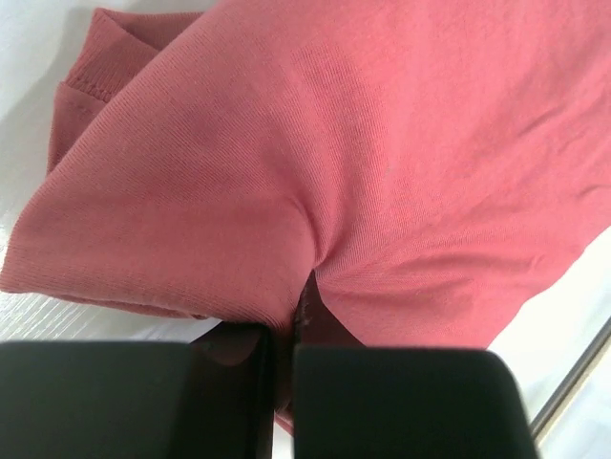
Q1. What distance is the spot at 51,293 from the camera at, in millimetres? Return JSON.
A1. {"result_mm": 91}

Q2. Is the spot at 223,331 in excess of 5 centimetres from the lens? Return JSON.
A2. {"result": true}

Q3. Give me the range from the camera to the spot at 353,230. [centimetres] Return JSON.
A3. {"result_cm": 12.8}

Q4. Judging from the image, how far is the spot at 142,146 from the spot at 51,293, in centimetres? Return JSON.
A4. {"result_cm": 4.2}

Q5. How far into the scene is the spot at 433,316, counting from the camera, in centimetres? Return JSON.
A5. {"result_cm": 16.1}

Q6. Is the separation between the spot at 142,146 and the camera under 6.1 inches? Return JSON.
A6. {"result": true}

